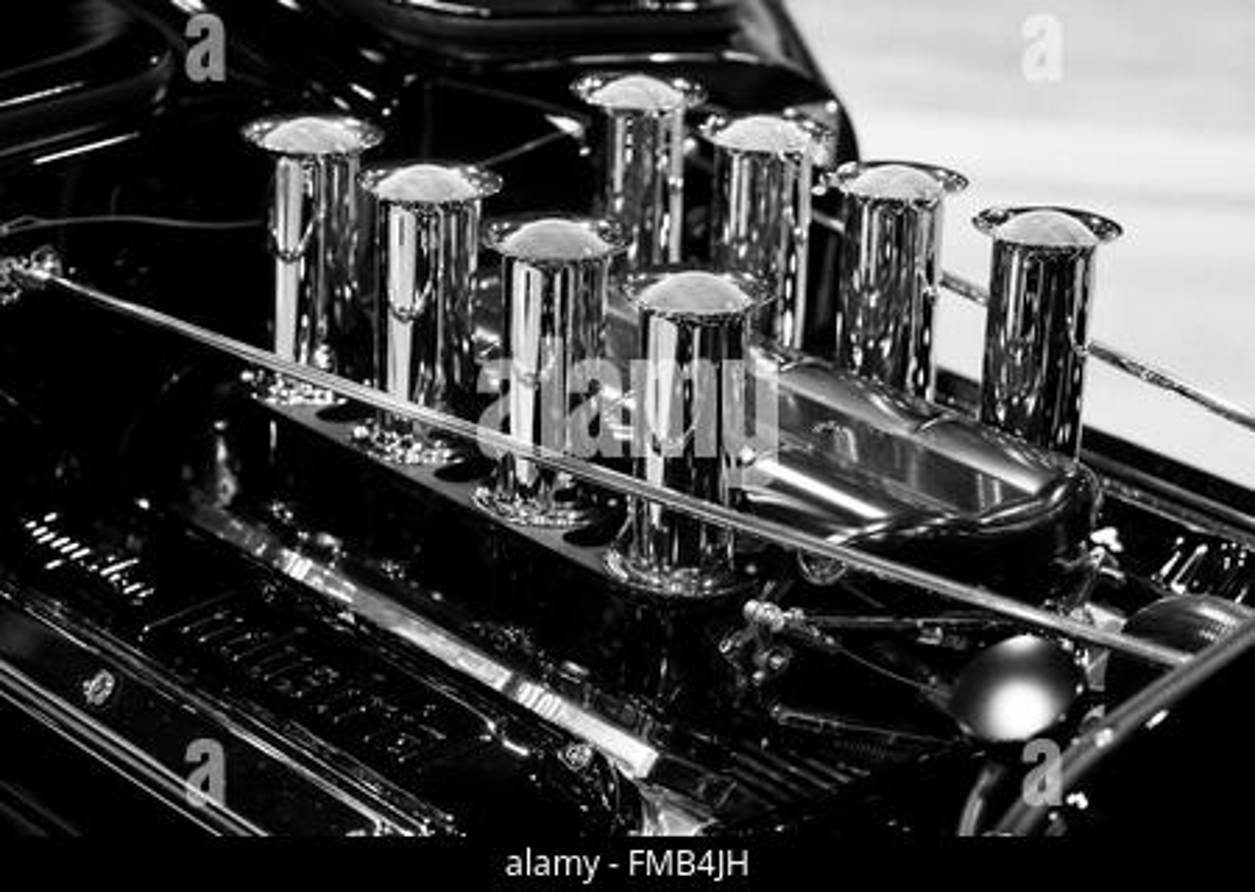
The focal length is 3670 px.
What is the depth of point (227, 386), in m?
2.27
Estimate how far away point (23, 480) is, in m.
2.25
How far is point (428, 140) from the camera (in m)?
2.37
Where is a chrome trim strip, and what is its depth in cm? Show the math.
Position in the image: (430, 639)
Endpoints: (191, 511), (653, 762)
Size in the image = sqrt((653 - 191)^2 + (762 - 511)^2) = 526 px
Real size ≈ 29.2 cm
Depth = focal length * real size / size in the image = 3670 * 29.2 / 526 = 203.7 cm
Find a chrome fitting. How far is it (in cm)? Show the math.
Position in the image: (425, 299)
Endpoints: (419, 464), (430, 165)
Size in the image = sqrt((430 - 419)^2 + (464 - 165)^2) = 299 px
Real size ≈ 16.9 cm
Depth = focal length * real size / size in the image = 3670 * 16.9 / 299 = 207.4 cm
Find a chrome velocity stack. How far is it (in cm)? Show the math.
Position in the image: (687, 427)
Endpoints: (673, 595), (701, 271)
Size in the image = sqrt((701 - 673)^2 + (595 - 271)^2) = 325 px
Real size ≈ 17.0 cm
Depth = focal length * real size / size in the image = 3670 * 17.0 / 325 = 192.0 cm
